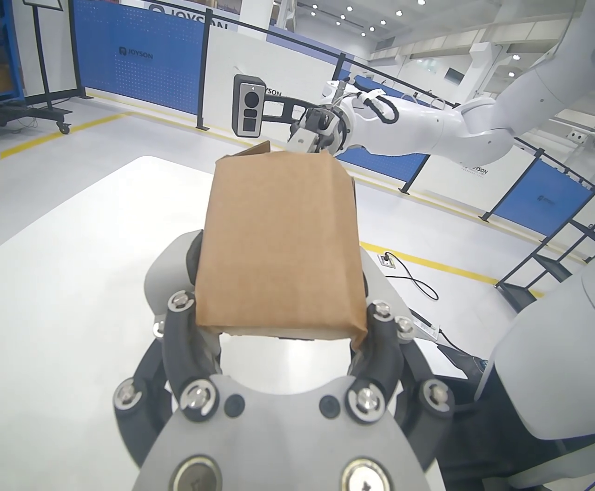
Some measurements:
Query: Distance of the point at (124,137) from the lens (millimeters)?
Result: 2037 millimetres
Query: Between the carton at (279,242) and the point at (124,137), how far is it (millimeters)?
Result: 2688 millimetres
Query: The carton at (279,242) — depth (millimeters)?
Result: 91 millimetres
